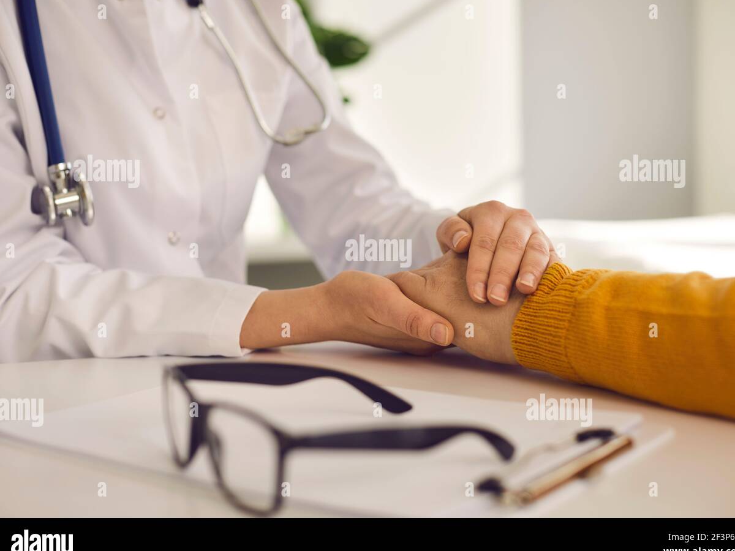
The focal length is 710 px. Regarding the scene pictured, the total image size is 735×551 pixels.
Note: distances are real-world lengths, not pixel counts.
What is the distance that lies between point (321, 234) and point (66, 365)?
58 centimetres

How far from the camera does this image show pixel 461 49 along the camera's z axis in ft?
10.9

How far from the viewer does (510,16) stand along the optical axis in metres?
3.31

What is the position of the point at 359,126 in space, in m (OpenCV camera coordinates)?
(-0.04, -0.70, 3.35)

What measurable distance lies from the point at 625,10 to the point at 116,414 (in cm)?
322

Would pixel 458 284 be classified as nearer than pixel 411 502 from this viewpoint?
No

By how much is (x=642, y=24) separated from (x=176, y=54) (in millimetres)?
2699

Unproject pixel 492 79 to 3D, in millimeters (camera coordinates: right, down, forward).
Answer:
(586, -919, 3341)

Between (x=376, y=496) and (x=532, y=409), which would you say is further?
(x=532, y=409)

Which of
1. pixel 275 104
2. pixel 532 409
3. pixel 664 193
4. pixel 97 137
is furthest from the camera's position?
pixel 664 193

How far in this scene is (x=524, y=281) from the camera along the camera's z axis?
1.96 feet

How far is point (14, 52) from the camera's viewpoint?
810 mm

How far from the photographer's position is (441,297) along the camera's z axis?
0.67m

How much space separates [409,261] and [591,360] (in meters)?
0.49

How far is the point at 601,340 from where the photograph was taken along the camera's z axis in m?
0.52

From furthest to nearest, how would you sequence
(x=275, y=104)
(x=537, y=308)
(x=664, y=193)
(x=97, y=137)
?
(x=664, y=193)
(x=275, y=104)
(x=97, y=137)
(x=537, y=308)

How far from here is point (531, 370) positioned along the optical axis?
2.04 ft

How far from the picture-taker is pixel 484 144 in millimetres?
3392

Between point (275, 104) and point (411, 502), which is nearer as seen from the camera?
point (411, 502)

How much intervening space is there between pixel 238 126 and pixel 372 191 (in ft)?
0.78

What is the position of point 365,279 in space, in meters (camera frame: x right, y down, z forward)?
(0.00, 0.00, 0.68)

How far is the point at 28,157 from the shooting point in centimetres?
82

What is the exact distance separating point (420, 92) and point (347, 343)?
2740 millimetres
